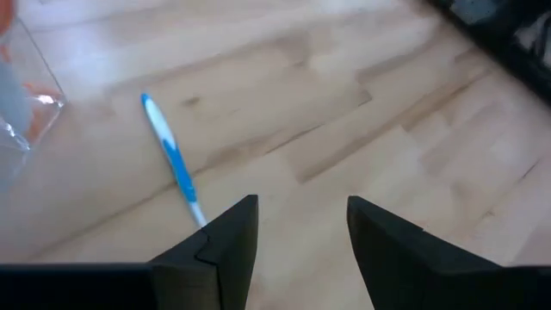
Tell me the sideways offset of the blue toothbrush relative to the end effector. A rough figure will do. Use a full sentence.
Measured sideways from the fingers, the position of the blue toothbrush is 12 cm to the left.

